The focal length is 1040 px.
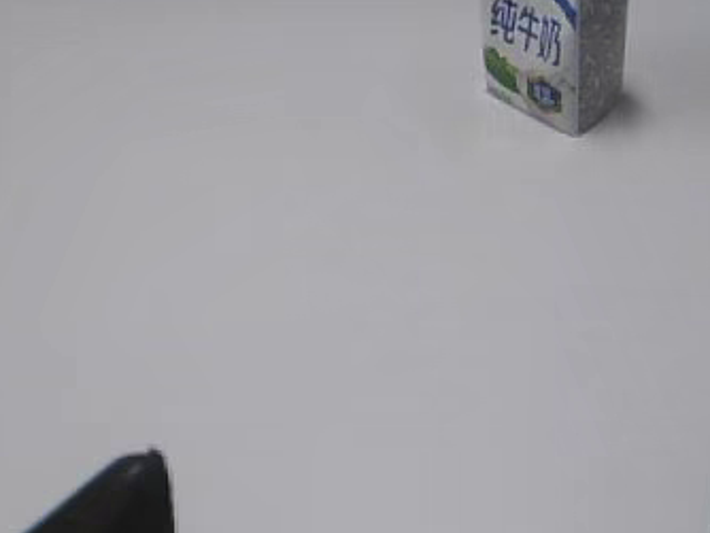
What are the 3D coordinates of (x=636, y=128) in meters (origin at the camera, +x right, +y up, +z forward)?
(0.139, 0.068, 0.508)

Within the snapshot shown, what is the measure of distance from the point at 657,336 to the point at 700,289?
32 millimetres

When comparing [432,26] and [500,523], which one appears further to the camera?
[432,26]

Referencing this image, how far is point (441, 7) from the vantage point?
600 mm

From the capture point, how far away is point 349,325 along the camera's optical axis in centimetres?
44.7

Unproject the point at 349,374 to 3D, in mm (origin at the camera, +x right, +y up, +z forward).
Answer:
(-2, -44, 429)

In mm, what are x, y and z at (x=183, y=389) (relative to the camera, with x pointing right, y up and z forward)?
(-70, -51, 436)

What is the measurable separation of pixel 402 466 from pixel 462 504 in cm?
2.8

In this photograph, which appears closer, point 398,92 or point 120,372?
point 120,372

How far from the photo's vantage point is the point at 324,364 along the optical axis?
1.427ft

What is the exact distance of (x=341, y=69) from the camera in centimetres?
57.3

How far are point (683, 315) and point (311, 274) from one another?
162 millimetres

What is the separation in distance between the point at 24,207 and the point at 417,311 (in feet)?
0.696

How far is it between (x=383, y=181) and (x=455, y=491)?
17.5 cm

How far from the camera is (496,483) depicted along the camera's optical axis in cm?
38.5

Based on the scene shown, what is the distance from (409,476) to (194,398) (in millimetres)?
98

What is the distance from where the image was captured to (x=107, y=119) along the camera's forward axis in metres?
0.568

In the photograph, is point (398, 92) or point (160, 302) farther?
point (398, 92)

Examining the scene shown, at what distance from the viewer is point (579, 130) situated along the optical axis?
50.5 centimetres

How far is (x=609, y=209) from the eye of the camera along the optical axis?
0.472 m

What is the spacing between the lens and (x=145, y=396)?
43.7cm

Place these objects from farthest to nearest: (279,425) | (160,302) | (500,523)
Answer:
(160,302), (279,425), (500,523)

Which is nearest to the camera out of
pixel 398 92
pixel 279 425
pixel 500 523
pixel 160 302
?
pixel 500 523
